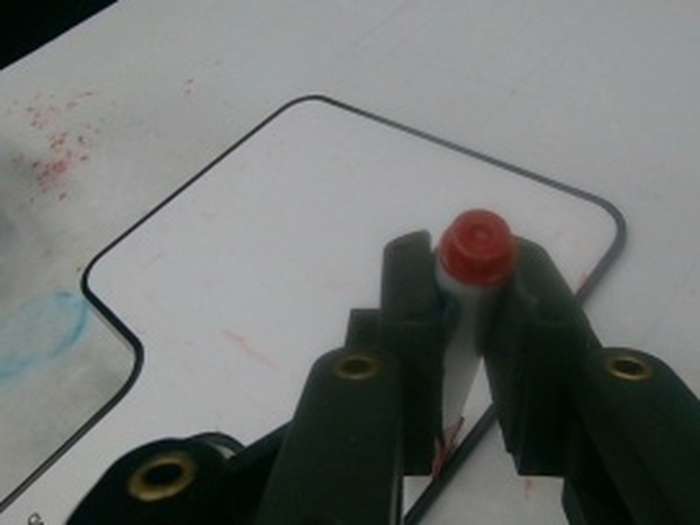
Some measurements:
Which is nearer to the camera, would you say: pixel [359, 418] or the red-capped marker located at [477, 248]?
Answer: That would be pixel [359, 418].
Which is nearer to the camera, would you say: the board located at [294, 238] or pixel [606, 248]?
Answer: That would be pixel [606, 248].
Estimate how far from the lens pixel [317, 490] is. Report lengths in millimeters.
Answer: Its depth is about 54 mm.
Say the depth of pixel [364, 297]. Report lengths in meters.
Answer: Pixel [364, 297] sits about 0.221 m away.
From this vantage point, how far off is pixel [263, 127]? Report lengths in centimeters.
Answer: Roughly 31.9 cm from the viewpoint.
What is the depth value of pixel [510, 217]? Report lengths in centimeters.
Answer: About 22.5 cm from the camera.
